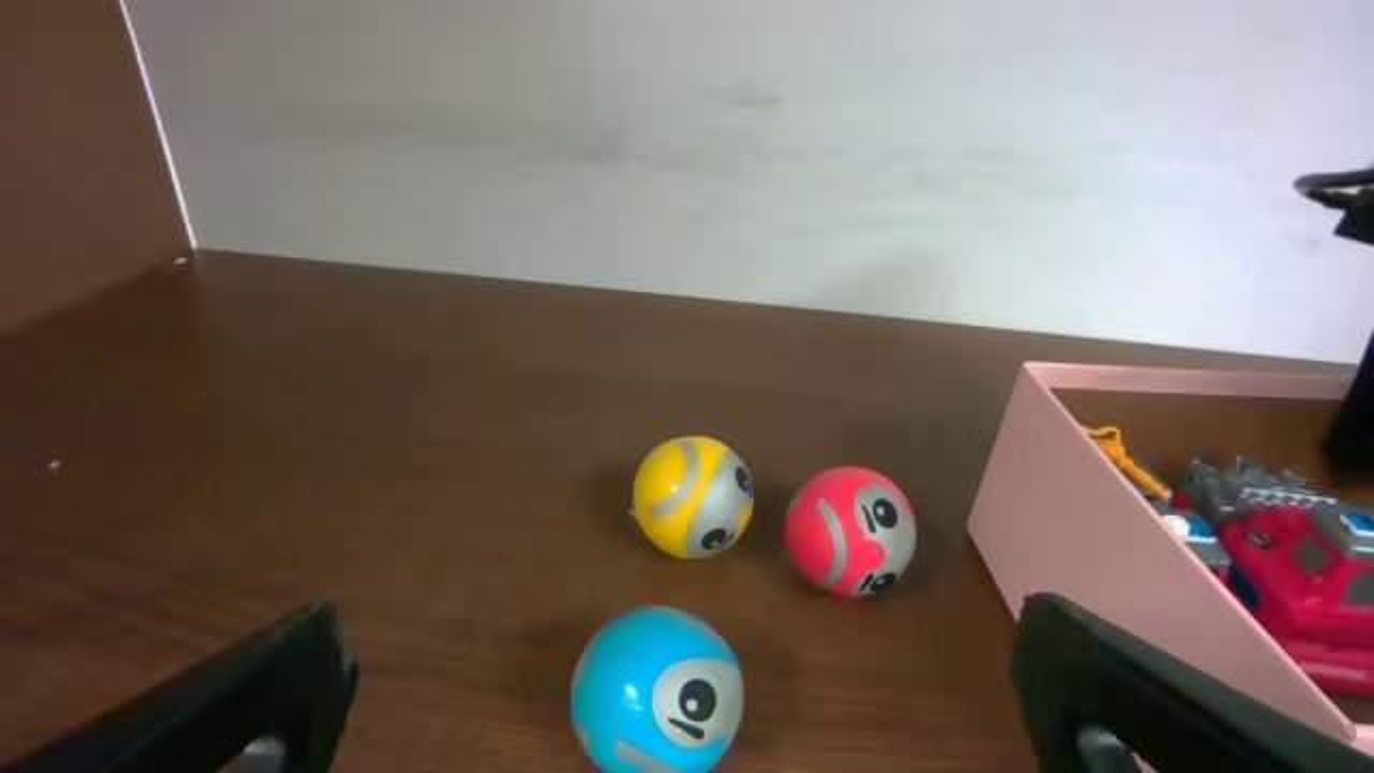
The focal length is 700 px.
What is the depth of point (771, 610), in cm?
32.3
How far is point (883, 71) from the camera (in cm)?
54.4
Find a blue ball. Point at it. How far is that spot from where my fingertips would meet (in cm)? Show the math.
Where the fingertips would meet: at (683, 635), depth ≈ 9.5 cm
Blue ball: at (655, 677), depth ≈ 22.1 cm
Ahead = object depth − fingertip depth = 22.1 − 9.5 = 12.6 cm
Right of the fingertips ≈ -1.0 cm
Down from the fingertips ≈ 5.8 cm
Distance = √(ahead² + right² + down²) = √(12.6² + (-1.0)² + 5.8²) = 13.9 cm
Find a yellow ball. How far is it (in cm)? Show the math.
Location: (694, 486)
Opposite edges: (693, 436), (693, 557)
Span in pixels = 557 − 436 = 121 px
Real span ≈ 5.7 cm
Distance = focal length × real span / span in pixels = 700 × 5.7 / 121 = 33.0 cm
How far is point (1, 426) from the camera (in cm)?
42.1
